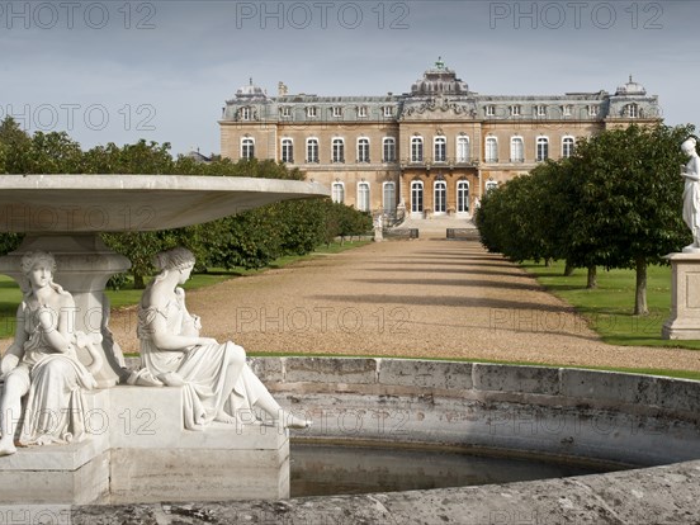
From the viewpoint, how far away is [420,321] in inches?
657

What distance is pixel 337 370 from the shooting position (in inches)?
310

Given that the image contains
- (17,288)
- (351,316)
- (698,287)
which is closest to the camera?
(698,287)

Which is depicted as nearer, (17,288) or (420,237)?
(17,288)

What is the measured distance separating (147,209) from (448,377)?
2990 mm

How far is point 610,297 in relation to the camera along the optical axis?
2209cm

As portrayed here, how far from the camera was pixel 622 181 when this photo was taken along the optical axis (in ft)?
58.1

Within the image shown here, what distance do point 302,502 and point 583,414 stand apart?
3900mm

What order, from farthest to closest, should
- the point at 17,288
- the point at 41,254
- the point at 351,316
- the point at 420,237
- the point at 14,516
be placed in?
the point at 420,237 > the point at 17,288 > the point at 351,316 > the point at 41,254 > the point at 14,516

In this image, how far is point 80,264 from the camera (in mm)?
5842

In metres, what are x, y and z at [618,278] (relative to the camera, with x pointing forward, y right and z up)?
(29.01, 7.23, -0.43)

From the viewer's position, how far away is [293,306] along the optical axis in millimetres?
19432

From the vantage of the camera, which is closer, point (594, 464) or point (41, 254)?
point (41, 254)

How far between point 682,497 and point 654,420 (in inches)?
124

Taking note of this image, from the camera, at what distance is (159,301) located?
5.76 metres

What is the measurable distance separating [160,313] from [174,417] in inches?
21.8

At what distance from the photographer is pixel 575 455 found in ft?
23.1

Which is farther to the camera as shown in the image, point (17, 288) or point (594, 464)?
point (17, 288)

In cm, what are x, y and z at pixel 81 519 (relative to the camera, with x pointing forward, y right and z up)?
(358, -89, -85)

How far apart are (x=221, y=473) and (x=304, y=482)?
97cm

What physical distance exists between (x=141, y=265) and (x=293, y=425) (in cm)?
1276

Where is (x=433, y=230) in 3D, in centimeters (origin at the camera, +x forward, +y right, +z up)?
(7470, 576, 224)

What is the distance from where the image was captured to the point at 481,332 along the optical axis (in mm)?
15007
